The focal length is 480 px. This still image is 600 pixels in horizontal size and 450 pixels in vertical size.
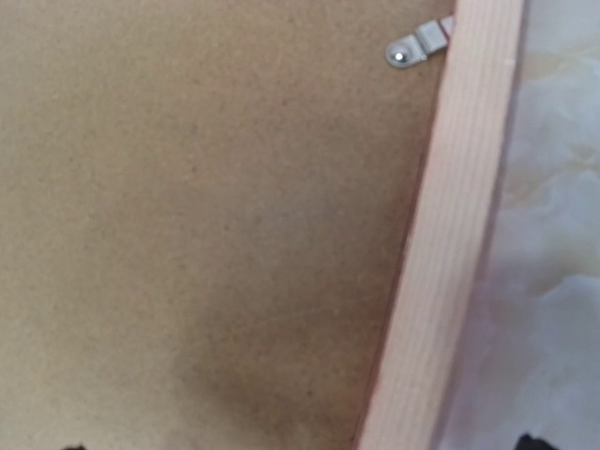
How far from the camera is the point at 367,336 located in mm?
119

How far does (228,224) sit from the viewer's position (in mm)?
130

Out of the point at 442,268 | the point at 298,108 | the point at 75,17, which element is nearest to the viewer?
the point at 442,268

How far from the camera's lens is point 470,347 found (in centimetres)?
11.7

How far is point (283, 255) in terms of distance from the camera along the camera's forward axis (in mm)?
126

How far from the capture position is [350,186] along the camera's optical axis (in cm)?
12.5

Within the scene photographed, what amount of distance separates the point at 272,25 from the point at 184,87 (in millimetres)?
32

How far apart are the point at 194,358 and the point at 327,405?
3.8cm

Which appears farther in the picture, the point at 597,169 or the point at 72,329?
the point at 72,329

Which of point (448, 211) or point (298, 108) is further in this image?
point (298, 108)

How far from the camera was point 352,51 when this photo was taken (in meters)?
0.13

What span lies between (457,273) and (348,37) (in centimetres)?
7.2

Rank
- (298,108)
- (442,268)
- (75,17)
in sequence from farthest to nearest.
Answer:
1. (75,17)
2. (298,108)
3. (442,268)

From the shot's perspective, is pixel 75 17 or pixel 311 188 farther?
pixel 75 17

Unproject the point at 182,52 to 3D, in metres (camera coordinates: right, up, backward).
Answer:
(-0.035, 0.053, -0.140)

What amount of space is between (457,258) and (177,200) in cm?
7.8

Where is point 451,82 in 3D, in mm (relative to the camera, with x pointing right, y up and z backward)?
(38, 34, -110)

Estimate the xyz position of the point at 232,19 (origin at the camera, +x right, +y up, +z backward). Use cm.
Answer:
(-1.9, 6.2, -13.8)

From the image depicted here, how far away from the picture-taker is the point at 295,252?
0.13 metres

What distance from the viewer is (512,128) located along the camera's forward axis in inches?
4.72

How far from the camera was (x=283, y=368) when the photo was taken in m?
0.12

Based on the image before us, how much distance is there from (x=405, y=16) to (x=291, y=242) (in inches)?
2.84

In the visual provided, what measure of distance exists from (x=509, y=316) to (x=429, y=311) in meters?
0.03
